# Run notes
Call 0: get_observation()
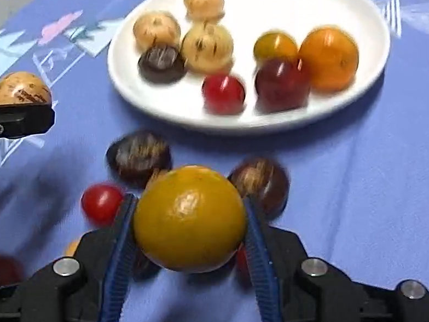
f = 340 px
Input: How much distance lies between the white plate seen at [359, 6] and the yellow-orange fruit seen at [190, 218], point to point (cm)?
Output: Roughly 28.9 cm in a straight line.
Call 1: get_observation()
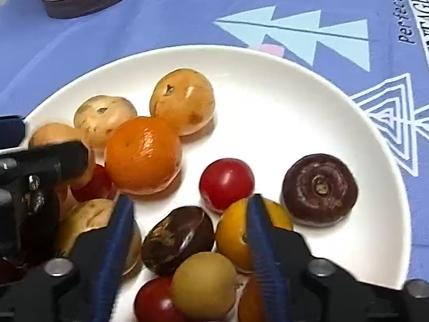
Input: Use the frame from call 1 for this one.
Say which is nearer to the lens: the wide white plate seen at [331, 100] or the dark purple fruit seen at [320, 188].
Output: It looks like the dark purple fruit is nearer.
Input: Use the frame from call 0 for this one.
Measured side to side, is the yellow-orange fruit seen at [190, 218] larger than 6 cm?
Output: no
